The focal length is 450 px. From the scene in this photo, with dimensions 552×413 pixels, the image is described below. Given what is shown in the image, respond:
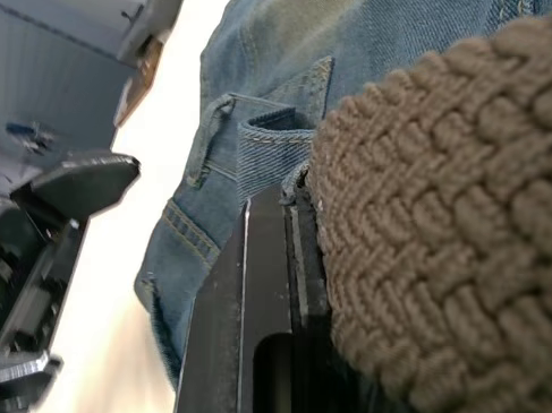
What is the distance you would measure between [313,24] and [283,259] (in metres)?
0.190

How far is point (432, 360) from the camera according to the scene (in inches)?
1.92

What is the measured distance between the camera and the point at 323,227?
67 mm

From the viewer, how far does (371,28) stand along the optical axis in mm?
169

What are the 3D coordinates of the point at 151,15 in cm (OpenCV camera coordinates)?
(-20.7, -31.9, 72.2)

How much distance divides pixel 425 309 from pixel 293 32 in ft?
0.717

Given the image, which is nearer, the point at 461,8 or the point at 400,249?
the point at 400,249

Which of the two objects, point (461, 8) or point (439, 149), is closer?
point (439, 149)

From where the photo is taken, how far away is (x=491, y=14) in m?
0.119

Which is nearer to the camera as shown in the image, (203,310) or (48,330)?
(203,310)

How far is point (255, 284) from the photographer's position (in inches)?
2.50

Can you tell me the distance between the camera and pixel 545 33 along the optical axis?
5.5cm

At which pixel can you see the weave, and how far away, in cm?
[494,251], 5.0 cm

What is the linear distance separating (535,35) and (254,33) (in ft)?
0.806

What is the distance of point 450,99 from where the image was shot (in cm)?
6.0

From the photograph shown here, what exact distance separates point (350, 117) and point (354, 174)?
0.011m

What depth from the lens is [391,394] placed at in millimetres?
53

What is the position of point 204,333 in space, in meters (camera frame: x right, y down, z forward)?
(-0.010, 0.018, 0.063)
